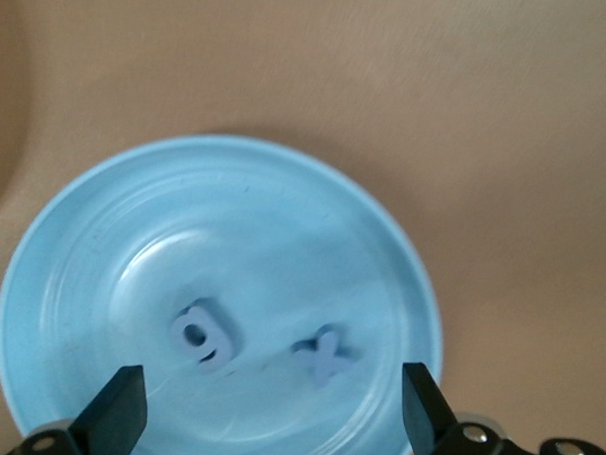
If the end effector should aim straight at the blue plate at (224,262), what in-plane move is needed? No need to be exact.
Left 26 millimetres / up 30 millimetres
